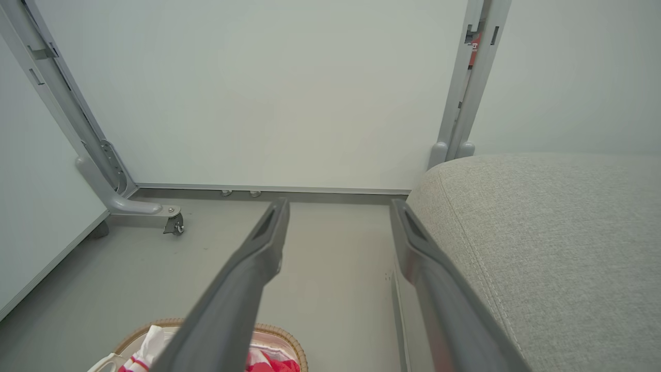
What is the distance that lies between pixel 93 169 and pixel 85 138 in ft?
0.28

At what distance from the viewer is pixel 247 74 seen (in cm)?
58.2

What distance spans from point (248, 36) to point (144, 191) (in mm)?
711

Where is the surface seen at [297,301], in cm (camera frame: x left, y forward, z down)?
(7.1, 54.5, 25.4)

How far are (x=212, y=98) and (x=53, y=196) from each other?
16.28 inches

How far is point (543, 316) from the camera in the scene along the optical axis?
194mm

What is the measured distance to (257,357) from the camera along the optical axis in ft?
1.18

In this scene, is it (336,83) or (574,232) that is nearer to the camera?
(574,232)

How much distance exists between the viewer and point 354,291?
1.837 ft

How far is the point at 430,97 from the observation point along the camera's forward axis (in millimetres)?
581

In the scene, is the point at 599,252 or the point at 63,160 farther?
the point at 63,160

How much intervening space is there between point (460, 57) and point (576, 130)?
0.34 metres

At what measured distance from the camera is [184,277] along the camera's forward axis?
1.986 feet

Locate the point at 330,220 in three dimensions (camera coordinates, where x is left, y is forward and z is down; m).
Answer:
(-0.001, 0.756, 0.108)

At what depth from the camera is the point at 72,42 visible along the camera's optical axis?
555 millimetres

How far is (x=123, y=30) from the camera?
538 mm

